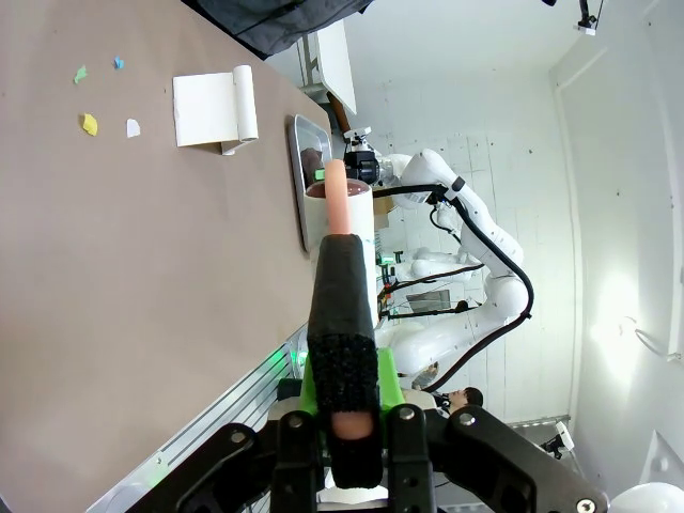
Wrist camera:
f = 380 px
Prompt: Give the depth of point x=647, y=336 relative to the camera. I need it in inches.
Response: Depth: 88.6 inches.

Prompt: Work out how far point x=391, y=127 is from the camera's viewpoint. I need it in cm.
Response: Estimated at 401.1 centimetres.

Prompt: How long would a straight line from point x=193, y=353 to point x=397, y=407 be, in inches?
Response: Around 16.9 inches.

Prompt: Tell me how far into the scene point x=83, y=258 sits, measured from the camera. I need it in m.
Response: I'd say 0.309 metres.

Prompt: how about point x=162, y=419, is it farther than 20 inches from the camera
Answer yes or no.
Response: no

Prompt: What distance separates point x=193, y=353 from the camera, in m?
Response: The camera is 0.473 metres from point x=193, y=353.

